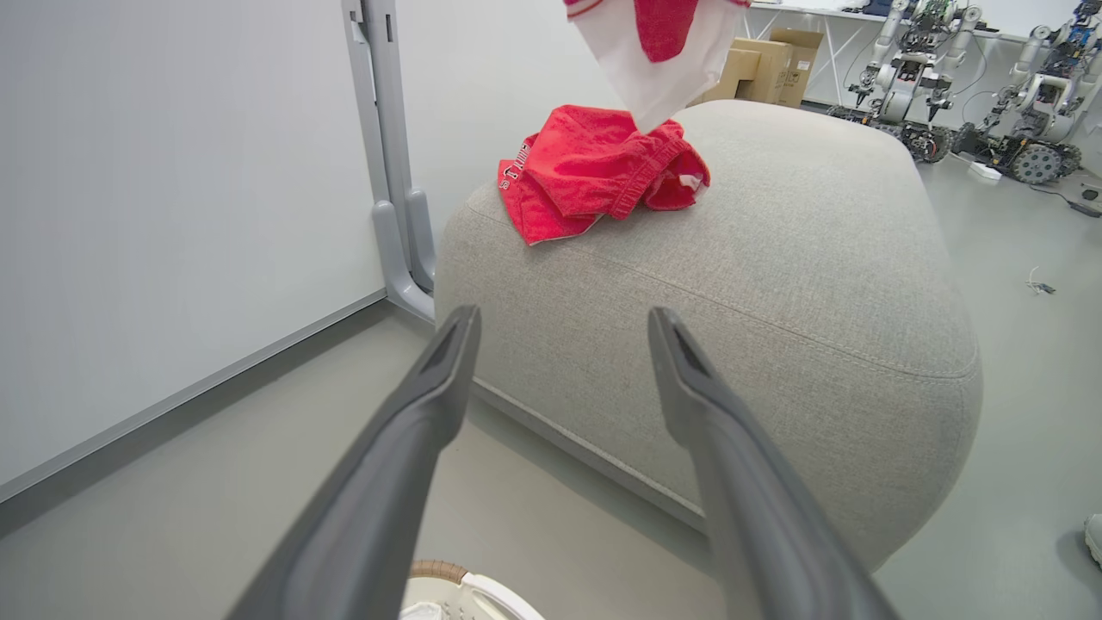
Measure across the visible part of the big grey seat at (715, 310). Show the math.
Physical size ≈ 52.3 cm
Edges: (439, 243), (982, 375)
Apparent size = √((982 − 439)² + (375 − 243)²) = 559 px
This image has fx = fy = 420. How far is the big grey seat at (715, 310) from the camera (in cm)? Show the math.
Distance from the camera = focal length × physical size ÷ apparent size = 420 × 52.3 ÷ 559 = 39.3 cm
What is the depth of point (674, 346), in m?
0.090
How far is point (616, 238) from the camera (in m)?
0.408
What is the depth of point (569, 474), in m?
0.568
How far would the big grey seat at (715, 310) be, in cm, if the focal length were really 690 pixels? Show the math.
Distance from the camera = focal length × physical size ÷ apparent size = 690 × 52.3 ÷ 559 = 64.6 cm
